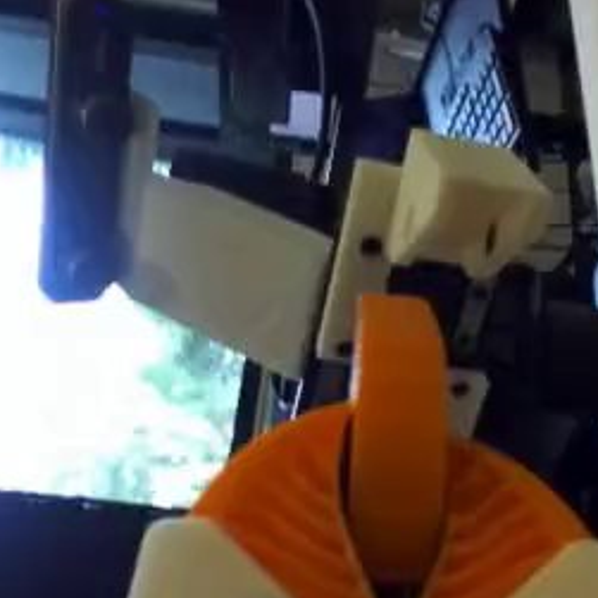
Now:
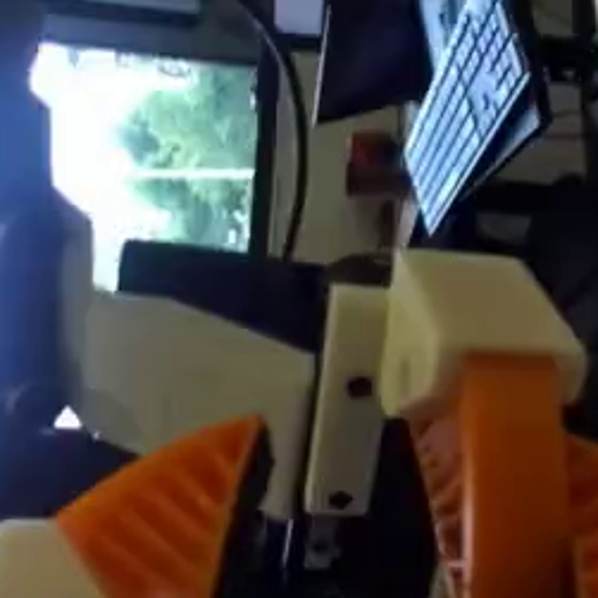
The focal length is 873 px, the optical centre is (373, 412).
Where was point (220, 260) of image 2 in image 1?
[245, 163]
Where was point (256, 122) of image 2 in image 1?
hidden
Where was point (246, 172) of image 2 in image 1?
hidden
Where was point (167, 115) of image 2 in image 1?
hidden
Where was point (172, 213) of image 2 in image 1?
hidden
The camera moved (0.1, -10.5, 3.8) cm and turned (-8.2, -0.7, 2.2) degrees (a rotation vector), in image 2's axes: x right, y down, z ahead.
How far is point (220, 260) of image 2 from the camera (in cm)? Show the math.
In image 1: (245, 163)
Lens distortion: small
Corrected for the turn = (245, 163) rotated by (8.2, 0.7, -2.2) degrees = (237, 27)
Parallax in y = 27 - 260 = -233 px
Pixels from centre = 27 - 412 = -385 px
Depth = (focal length · move down - pixels from centre · move ahead) / parallax = (873 · (-10.5) - (-385) · 3.8) / (-233) = (-9166.5 - (-1463)) / (-233) = -7703.5 / (-233) = 33.1 cm
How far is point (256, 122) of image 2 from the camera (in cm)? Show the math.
In image 1: hidden, so can't triangulate
Depth by eye ≈ 313.1 cm
